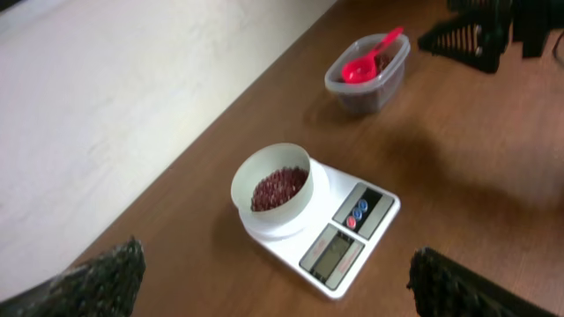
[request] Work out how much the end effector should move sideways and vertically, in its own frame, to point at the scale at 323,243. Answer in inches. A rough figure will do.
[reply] Right by 2 in / down by 7 in.
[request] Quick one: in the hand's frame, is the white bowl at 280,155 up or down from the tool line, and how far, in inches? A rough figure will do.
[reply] Down by 4 in.
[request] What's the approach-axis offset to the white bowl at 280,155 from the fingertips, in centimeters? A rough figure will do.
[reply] About 32 cm.
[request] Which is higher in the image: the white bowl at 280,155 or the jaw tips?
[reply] The white bowl at 280,155.
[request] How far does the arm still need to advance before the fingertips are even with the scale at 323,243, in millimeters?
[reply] About 208 mm.
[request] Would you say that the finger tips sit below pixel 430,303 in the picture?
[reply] No.
